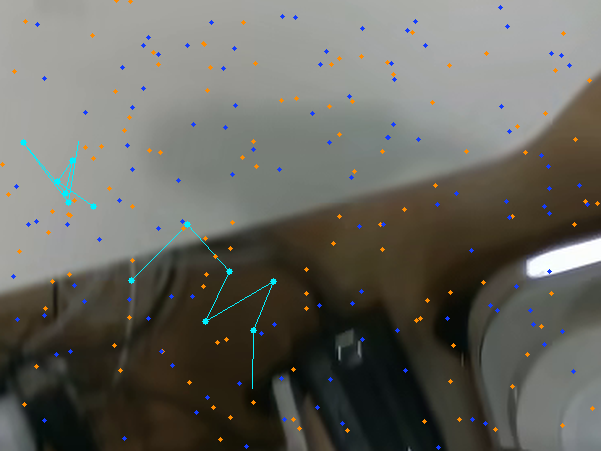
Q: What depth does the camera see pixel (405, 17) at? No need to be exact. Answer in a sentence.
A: That's 16 inches.
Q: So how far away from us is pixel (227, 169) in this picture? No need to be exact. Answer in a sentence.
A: The depth is 16 inches.
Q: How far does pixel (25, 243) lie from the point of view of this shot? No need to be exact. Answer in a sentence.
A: That's 16 inches.
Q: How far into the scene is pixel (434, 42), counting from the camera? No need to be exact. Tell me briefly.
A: 16 inches.
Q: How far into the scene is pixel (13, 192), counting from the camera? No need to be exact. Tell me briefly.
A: 16 inches from the camera.
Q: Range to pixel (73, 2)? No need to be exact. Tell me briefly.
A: Roughly 16 inches from the viewpoint.
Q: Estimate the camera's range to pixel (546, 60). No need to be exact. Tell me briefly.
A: Somewhere near 16 inches.
